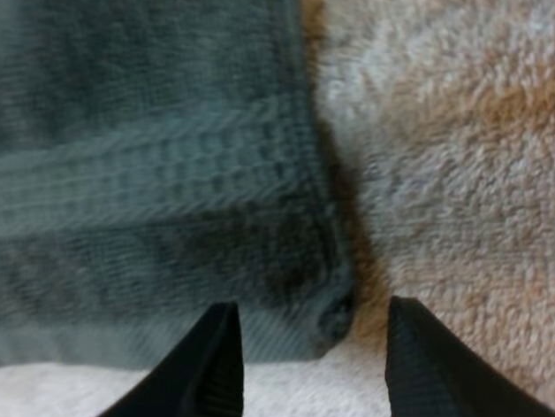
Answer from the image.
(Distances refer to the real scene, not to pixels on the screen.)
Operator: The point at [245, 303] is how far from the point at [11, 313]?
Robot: approximately 8.3 cm
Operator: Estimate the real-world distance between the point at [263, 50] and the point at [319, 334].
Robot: approximately 7.4 cm
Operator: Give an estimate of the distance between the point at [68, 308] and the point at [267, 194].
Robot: approximately 7.8 cm
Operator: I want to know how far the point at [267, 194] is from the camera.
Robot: approximately 13.1 cm
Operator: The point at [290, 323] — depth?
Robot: approximately 14.5 cm
